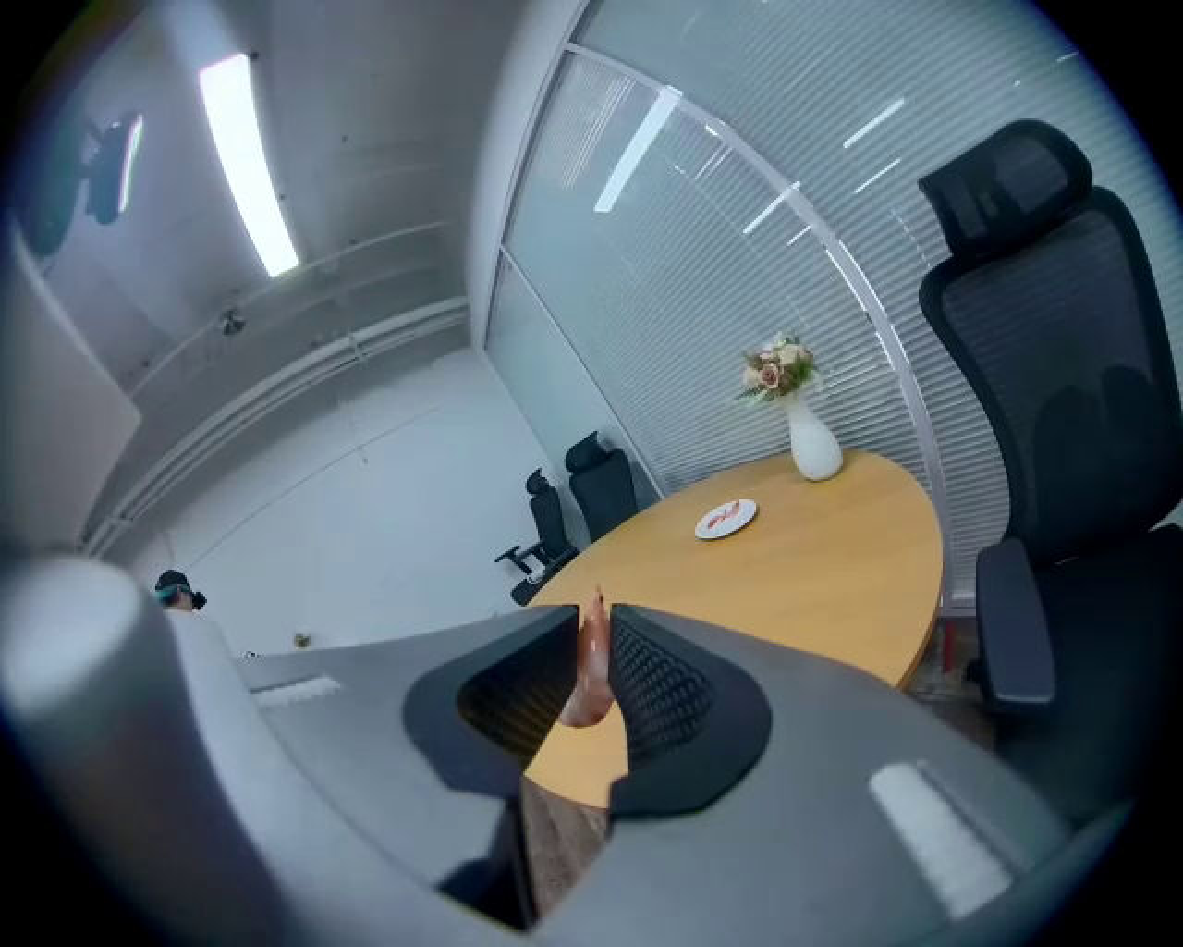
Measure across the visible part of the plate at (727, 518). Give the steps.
True size ~ 15.2 cm
Edges: (695, 532), (757, 507)
Apparent size = sqrt((757 - 695)**2 + (532 - 507)**2) = 67 px
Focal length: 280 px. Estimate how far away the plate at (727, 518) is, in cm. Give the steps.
Depth = focal length * true size / apparent size = 280 * 15.2 / 67 = 63.5 cm
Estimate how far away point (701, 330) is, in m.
0.808
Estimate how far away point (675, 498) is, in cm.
101.9
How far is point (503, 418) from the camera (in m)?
2.368
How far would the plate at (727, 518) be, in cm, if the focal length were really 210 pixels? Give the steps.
Depth = focal length * true size / apparent size = 210 * 15.2 / 67 = 47.6 cm
